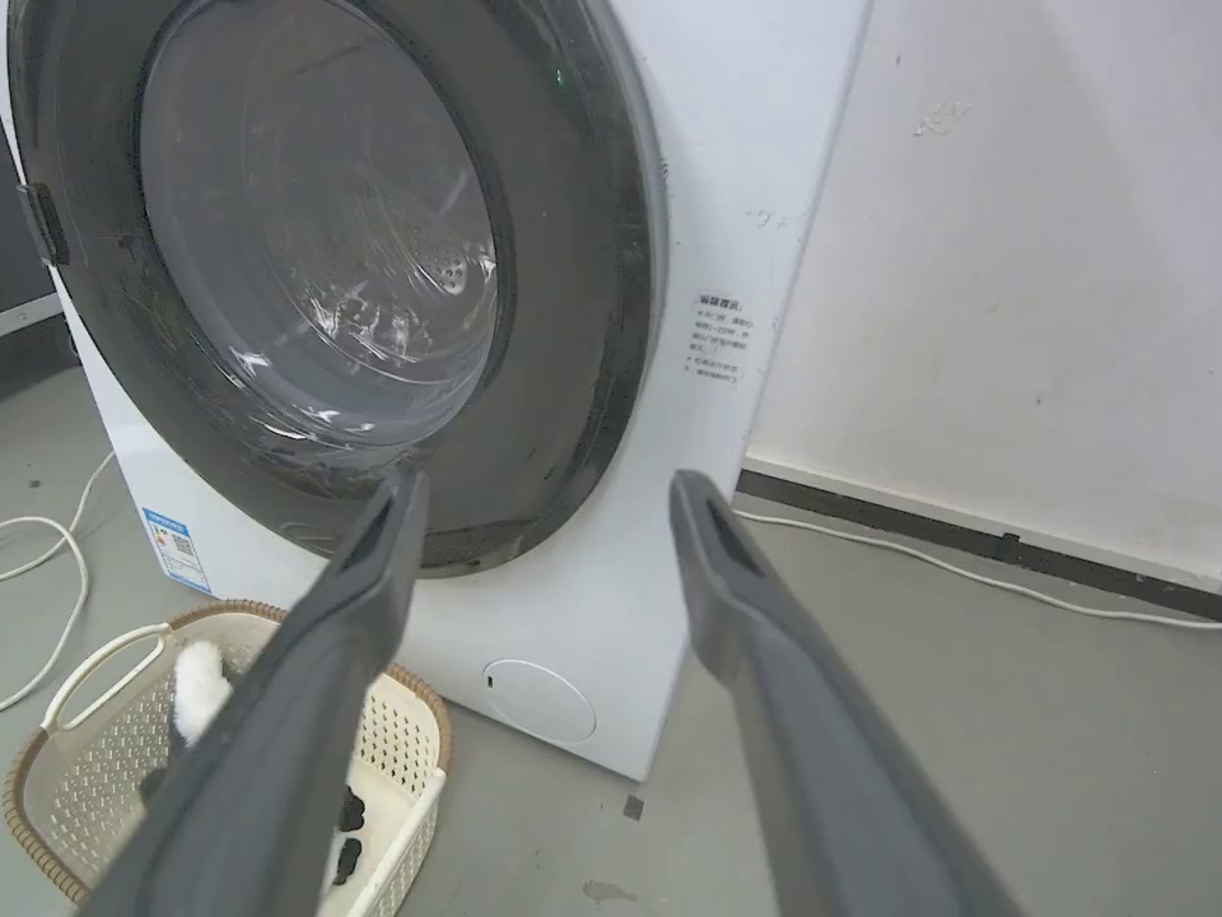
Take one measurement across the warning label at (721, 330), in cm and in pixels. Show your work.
Physical size ≈ 4.5 cm
Edge pixels: (711, 379), (729, 298)
Size in pixels = √((729 - 711)² + (379 - 298)²) = 83 px
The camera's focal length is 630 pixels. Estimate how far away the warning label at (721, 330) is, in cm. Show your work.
Depth = focal length · physical size / size in pixels = 630 · 4.5 / 83 = 34.2 cm
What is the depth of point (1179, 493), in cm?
75.5
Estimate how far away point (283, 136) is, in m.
0.42
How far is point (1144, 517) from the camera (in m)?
0.79
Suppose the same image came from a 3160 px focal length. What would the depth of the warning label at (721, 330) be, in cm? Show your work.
Depth = focal length · physical size / size in pixels = 3160 · 4.5 / 83 = 171.3 cm
